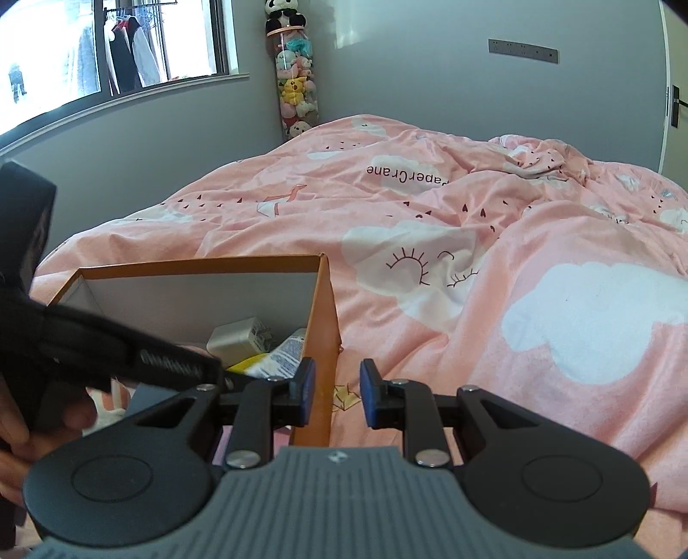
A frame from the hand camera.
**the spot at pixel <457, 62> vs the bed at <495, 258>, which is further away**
spot at pixel <457, 62>

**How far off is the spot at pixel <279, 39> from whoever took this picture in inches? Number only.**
66.7

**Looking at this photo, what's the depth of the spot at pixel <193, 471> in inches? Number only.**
1.9

